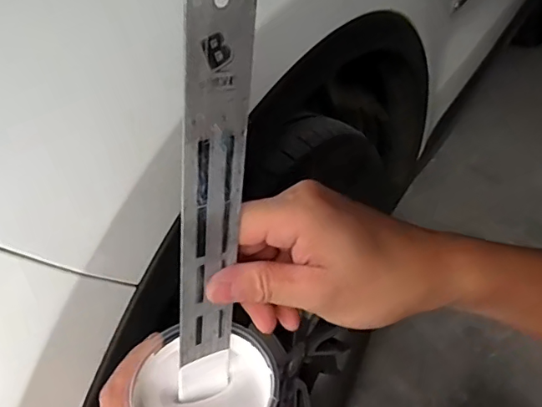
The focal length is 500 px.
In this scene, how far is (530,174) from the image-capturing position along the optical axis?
161.8 cm

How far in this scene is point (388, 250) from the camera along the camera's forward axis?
258 millimetres

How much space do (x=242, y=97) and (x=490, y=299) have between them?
0.530ft

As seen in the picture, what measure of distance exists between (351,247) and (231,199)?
0.06 meters

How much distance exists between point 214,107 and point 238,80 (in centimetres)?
1.6

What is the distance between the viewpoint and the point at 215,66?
0.674 feet

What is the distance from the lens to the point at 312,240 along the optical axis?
9.78 inches

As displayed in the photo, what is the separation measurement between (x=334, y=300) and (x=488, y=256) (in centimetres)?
8.5

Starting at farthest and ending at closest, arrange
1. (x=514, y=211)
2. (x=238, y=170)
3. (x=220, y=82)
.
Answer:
(x=514, y=211), (x=238, y=170), (x=220, y=82)

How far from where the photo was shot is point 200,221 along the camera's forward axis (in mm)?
241

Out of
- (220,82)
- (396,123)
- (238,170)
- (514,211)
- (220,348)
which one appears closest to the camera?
(220,82)

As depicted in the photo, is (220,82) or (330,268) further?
(330,268)

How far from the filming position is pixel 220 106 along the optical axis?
21.6 centimetres

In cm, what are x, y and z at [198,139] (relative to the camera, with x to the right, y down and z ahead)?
(-3.2, -2.8, 21.9)

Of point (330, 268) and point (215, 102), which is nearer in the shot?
point (215, 102)

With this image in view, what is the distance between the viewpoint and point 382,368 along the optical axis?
1082 mm

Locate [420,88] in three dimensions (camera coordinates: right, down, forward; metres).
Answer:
(0.231, -0.181, 0.815)

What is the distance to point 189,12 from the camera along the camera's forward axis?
0.619 ft

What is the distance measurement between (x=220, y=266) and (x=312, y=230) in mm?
53

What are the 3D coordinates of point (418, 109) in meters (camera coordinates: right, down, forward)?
(0.246, -0.159, 0.877)

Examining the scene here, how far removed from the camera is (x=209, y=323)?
28.4 centimetres

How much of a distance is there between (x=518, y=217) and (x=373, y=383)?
895 millimetres

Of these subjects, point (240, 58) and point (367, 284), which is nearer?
point (240, 58)
